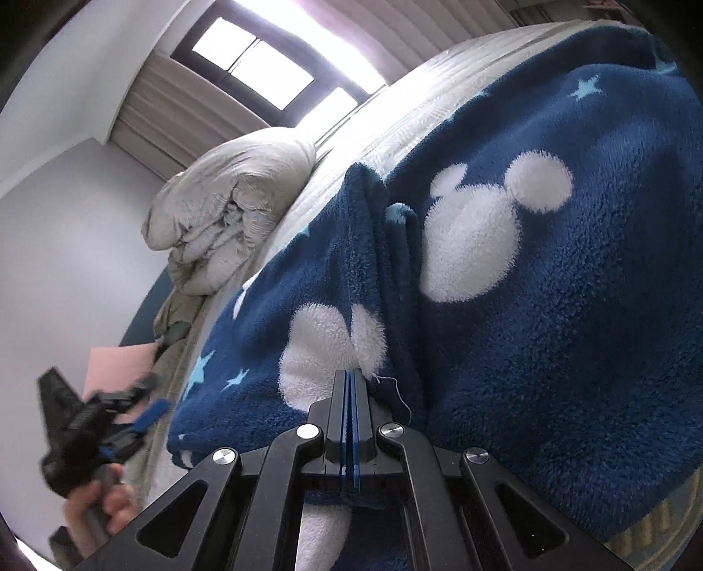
### In three-dimensional space, how far apart are the surface at (368, 186) and the surface at (443, 330)? In cm, please.
Approximately 8.9 cm

### Estimate how far the surface at (158, 149) lies from the surface at (222, 155) in the physical scene. In cm, please.
Approximately 171.2 cm

### Estimate depth: the surface at (398, 294). In cm, please.
Approximately 11.7 cm

